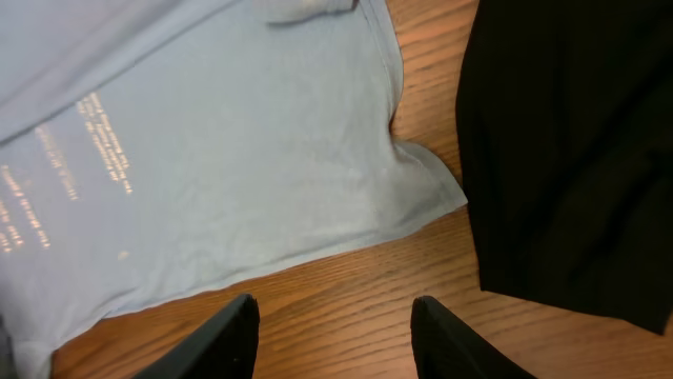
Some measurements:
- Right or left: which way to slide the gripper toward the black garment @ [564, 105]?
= right
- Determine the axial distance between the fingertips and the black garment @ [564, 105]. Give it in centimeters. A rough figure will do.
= 14
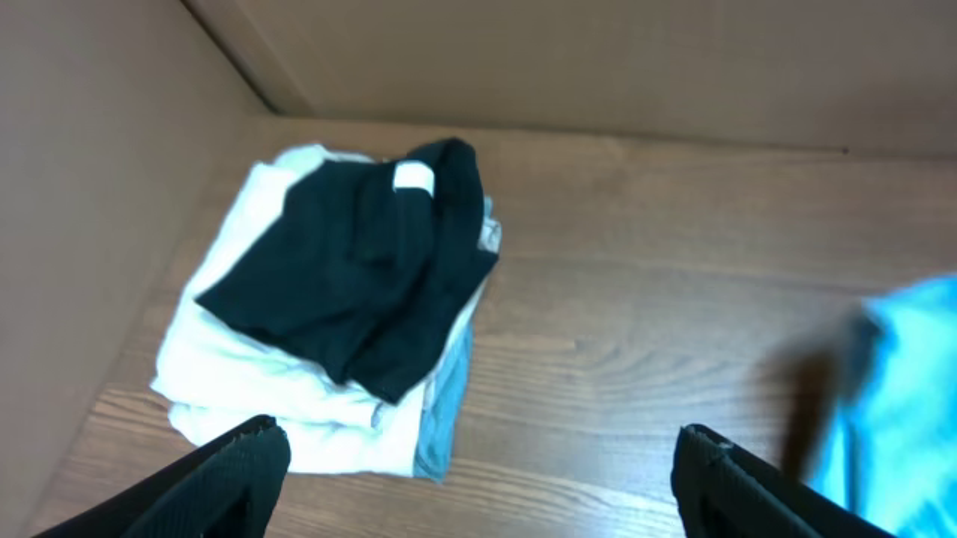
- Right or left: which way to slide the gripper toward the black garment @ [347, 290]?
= left
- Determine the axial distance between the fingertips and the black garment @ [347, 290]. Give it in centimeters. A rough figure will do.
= 22
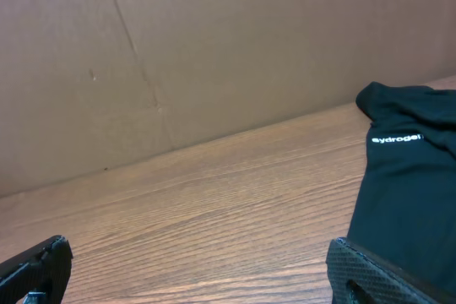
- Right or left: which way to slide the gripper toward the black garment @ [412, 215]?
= right
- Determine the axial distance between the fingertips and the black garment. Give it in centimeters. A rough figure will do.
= 16
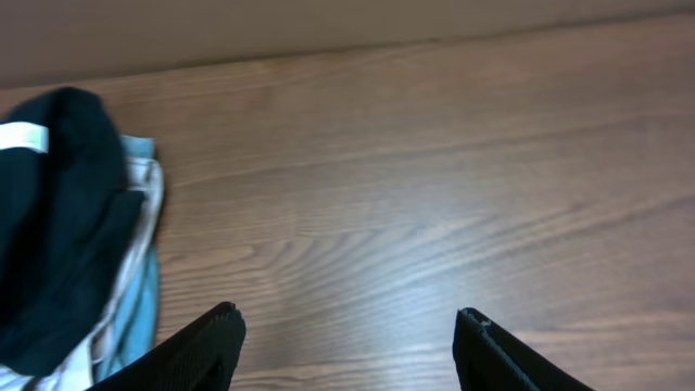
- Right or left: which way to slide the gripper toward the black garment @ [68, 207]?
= left
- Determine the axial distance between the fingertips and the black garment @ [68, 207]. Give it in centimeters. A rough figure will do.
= 16
